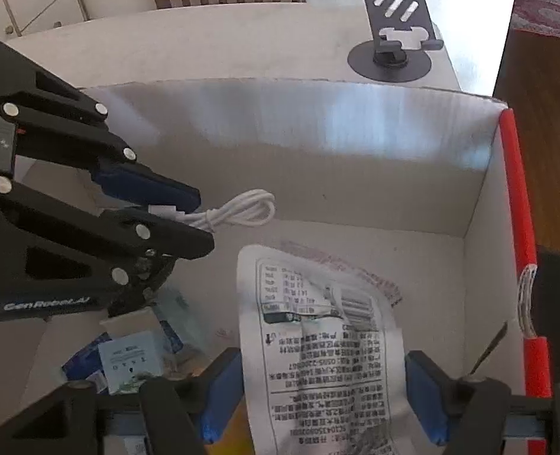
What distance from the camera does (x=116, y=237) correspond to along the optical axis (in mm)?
158

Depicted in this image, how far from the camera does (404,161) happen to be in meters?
0.235

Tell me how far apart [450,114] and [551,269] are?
1.734 feet

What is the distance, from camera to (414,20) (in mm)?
353

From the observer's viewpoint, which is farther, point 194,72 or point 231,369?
point 194,72

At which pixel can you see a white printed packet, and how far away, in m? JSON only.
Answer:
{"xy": [324, 360], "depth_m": 0.142}

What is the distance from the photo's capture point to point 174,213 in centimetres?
21.3

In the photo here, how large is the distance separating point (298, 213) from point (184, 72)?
0.785 ft

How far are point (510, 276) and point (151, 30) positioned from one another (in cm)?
52.3

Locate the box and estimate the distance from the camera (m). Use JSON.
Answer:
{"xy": [307, 136], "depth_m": 0.238}

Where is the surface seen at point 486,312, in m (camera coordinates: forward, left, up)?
(0.190, -0.097, -0.040)

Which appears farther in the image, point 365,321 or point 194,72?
point 194,72

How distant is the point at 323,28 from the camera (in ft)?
1.519

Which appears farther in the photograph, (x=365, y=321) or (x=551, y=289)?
(x=551, y=289)

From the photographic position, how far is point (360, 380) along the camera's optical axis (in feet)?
0.457

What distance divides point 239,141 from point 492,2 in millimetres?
1119

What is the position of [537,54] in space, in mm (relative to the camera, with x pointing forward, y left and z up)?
(1698, -1173, 837)

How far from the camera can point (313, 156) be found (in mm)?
249

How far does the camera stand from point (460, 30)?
1.099m
